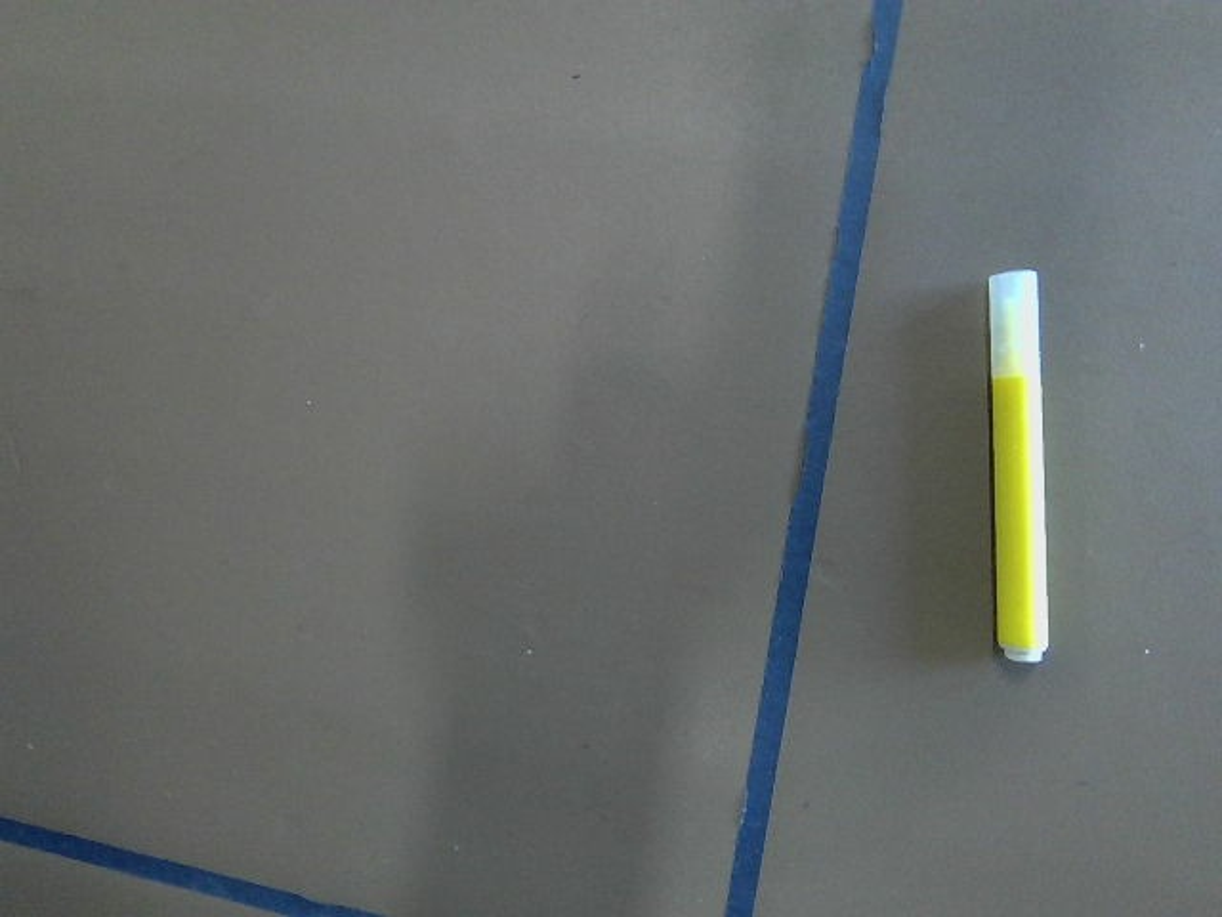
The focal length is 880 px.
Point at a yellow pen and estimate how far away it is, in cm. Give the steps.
Position in the image: (1016, 470)
Edges: (1013, 272), (1023, 662)
Size in the image = √((1023 - 1013)² + (662 - 272)²) = 390 px
Real size ≈ 13.3 cm
Depth = focal length × real size / size in the image = 880 × 13.3 / 390 = 30.0 cm
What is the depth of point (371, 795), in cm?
34.7
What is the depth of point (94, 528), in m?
0.365
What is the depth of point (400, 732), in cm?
34.5
